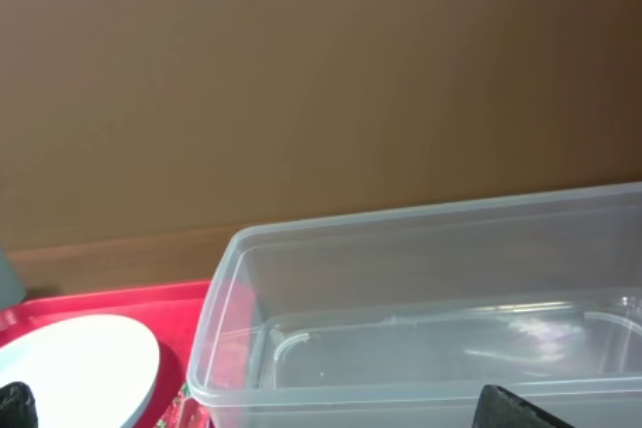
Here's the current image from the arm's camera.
**Question:** To reach the plate at (48, 380), does the tub at (456, 310) need to go left or right, judging by the image?
A: left
B: right
**Answer:** A: left

**Question:** Which way does the tub at (456, 310) have to go in the picture to reach the plate at (48, 380)? Up or down?
A: down
B: up
**Answer:** A: down

**Question:** If the gripper were moved 37 cm forward, would its fingertips pass beyond the plate at (48, 380)?
A: Yes
B: No
**Answer:** A: Yes

